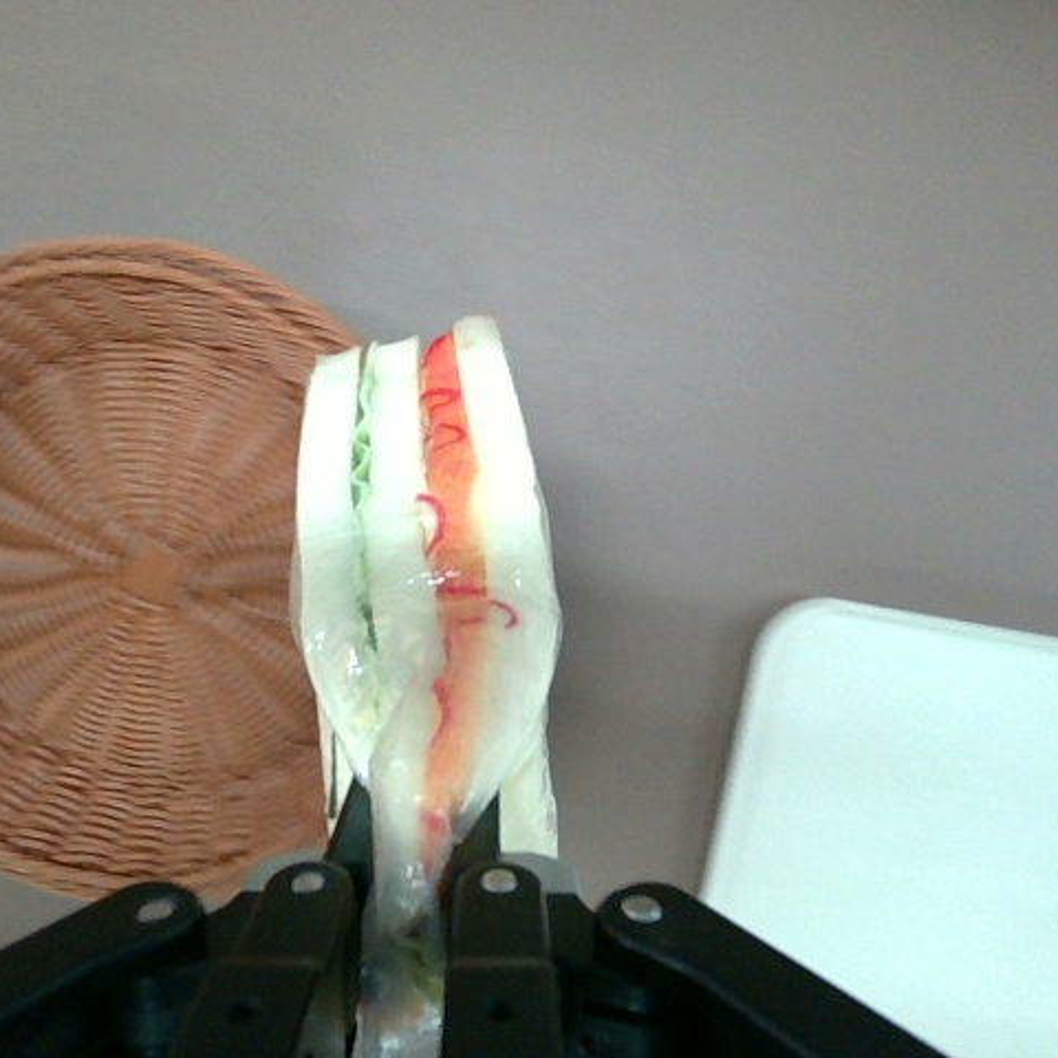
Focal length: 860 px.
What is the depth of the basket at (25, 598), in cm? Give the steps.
Actual span ~ 28.6 cm
Opposite edges: (47, 887), (88, 240)
Span in pixels = sqrt((88 - 47)**2 + (887 - 240)**2) = 648 px
Depth = focal length * actual span / span in pixels = 860 * 28.6 / 648 = 38.0 cm
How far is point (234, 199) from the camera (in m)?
0.40
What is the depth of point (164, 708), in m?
0.42
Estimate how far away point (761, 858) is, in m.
0.43
